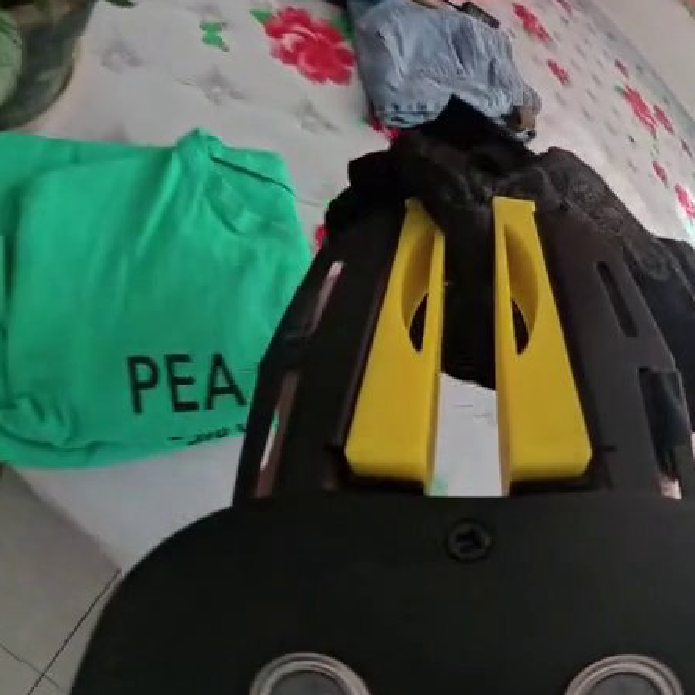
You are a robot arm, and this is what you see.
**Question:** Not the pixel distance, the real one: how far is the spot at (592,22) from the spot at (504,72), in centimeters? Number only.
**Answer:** 123.7

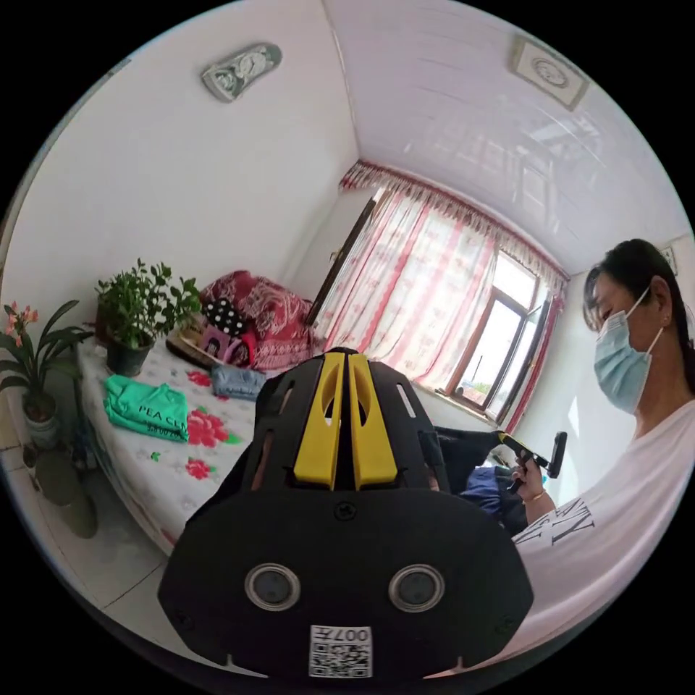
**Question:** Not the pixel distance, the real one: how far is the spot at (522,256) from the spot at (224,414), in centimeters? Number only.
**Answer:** 371.2

